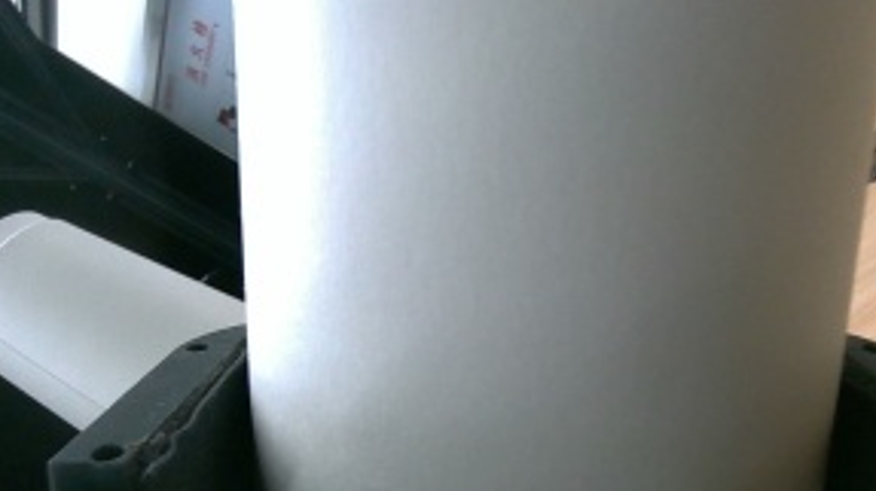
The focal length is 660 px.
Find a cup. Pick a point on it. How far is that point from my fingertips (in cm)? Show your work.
Where the fingertips would meet: at (520, 367), depth ≈ 11.2 cm
Cup: at (541, 303), depth ≈ 6.0 cm
Forward = object depth − fingertip depth = 6.0 − 11.2 = -5.2 cm
Right of the fingertips ≈ -0.2 cm
Down from the fingertips ≈ -1.0 cm
Total distance = √(forward² + right² + down²) = √((-5.2)² + (-0.2)² + (-1.0)²) = 5.3 cm
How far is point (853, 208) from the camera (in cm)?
6.7
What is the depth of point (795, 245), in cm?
6.3
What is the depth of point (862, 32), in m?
0.061
